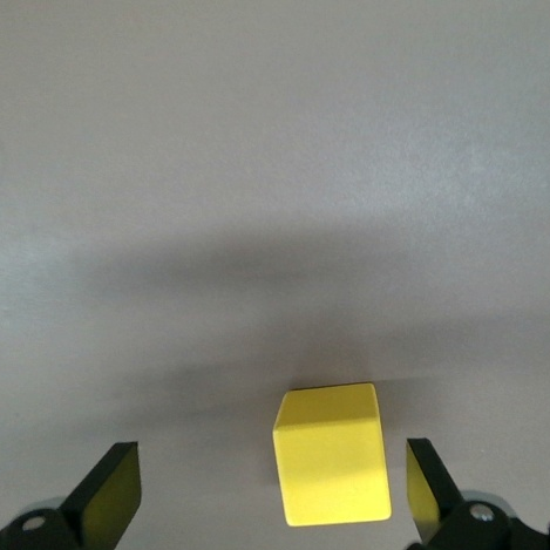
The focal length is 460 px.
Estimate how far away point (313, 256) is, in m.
0.240
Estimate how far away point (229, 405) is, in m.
0.255
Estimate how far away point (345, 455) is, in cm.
20.5
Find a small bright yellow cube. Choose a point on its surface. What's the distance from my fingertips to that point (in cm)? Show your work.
Where the fingertips would meet: pixel (273, 448), depth ≈ 16.4 cm
Small bright yellow cube: pixel (327, 427), depth ≈ 20.5 cm
Ahead = object depth - fingertip depth = 20.5 - 16.4 = 4.1 cm
Right of the fingertips ≈ 2.2 cm
Down from the fingertips ≈ 0.5 cm
Total distance = √(ahead² + right² + down²) = √(4.1² + 2.2² + 0.5²) = 4.7 cm
